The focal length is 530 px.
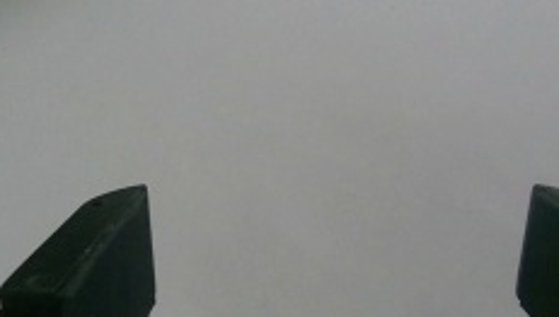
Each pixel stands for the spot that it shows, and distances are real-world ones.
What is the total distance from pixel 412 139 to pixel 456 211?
0.04m

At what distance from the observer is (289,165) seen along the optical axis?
0.713ft

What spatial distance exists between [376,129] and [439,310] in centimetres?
8.3

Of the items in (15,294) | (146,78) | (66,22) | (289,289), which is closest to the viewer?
(15,294)

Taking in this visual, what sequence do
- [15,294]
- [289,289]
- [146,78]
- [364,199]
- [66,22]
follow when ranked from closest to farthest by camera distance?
1. [15,294]
2. [289,289]
3. [364,199]
4. [146,78]
5. [66,22]

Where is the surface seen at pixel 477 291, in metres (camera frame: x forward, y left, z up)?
(0.176, -0.068, -0.046)

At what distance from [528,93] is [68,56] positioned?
222 mm

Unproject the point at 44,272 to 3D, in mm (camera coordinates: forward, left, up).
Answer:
(67, 30, -15)

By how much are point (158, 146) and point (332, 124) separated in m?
0.08

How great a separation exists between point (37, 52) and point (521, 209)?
24.3 centimetres

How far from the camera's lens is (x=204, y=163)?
22.2 cm

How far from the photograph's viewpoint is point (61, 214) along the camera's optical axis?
0.21m

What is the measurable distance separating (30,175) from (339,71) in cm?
14.5

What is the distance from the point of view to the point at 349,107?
23.5 centimetres

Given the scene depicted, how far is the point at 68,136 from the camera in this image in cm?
23.8

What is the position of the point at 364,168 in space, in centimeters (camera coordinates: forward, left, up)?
(21.3, -3.4, -0.4)

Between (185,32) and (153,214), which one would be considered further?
(185,32)

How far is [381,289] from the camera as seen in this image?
180 mm

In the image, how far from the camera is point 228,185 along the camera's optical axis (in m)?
0.21

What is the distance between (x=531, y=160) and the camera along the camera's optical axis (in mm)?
208

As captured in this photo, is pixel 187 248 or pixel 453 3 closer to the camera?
pixel 187 248

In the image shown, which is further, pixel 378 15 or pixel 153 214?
pixel 378 15

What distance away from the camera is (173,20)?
0.28 m
